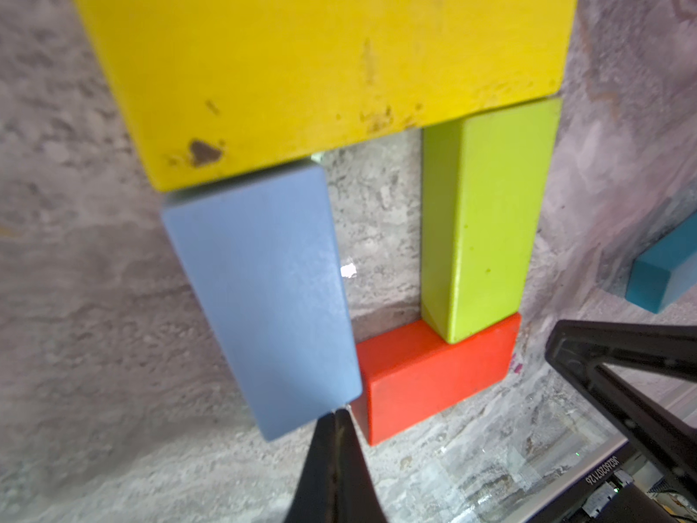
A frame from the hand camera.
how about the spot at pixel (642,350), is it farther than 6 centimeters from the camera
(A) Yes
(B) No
A
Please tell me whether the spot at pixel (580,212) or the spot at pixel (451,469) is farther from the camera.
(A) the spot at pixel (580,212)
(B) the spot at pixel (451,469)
B
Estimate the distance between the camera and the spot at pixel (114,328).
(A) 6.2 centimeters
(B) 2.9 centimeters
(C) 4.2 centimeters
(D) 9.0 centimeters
A
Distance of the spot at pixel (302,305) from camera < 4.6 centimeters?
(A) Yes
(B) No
B
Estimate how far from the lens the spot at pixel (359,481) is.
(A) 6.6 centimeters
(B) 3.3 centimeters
A
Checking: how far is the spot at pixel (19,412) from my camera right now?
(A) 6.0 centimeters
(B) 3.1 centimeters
A
